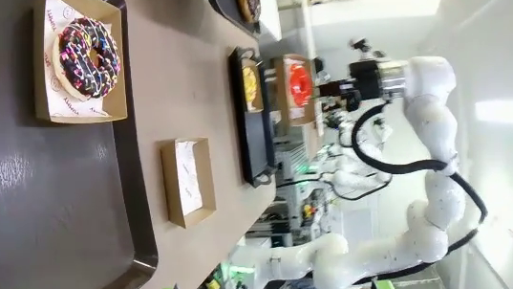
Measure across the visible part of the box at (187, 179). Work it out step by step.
Physical size ≈ 15.0 cm
Edges: (183, 139), (193, 224)
Size in pixels = sqrt((193 - 183)^2 + (224 - 139)^2) = 86 px
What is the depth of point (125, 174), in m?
0.42
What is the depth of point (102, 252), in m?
0.37
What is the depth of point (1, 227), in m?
0.24
